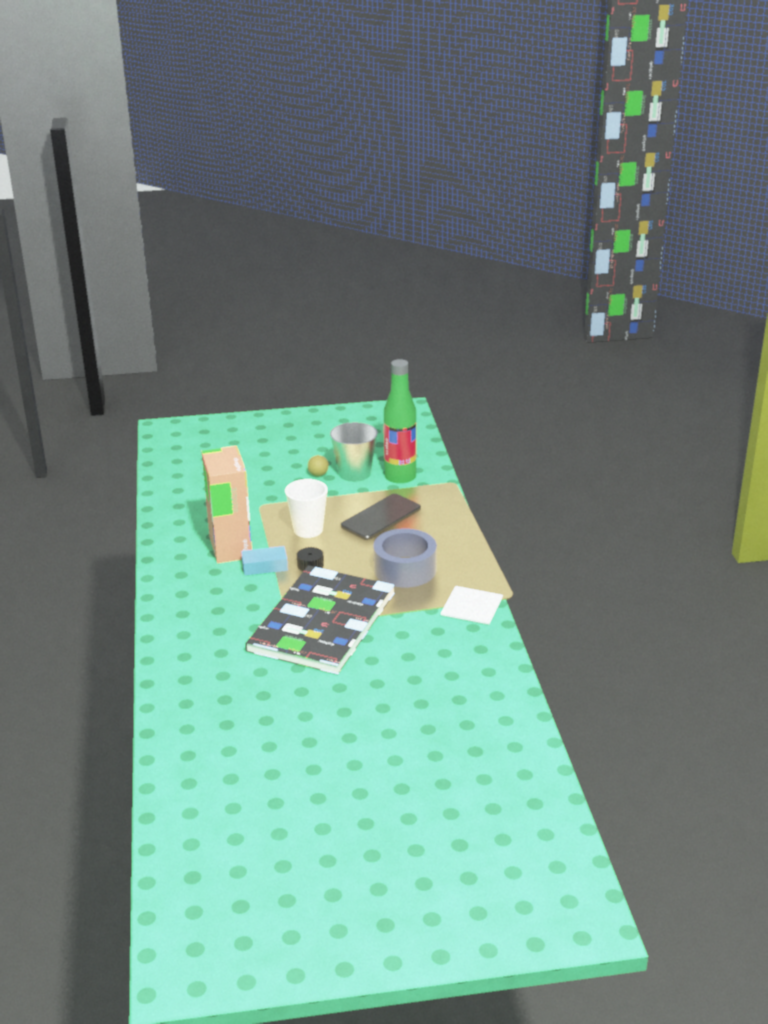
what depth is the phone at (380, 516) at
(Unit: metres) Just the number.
2.33
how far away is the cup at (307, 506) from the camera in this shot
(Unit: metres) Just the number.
2.25
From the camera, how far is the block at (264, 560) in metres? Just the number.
2.19
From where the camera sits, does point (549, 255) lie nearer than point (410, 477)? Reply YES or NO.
NO
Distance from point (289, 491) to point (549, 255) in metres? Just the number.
3.41
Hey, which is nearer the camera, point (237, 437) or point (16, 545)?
point (237, 437)
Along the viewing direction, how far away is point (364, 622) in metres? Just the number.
2.05
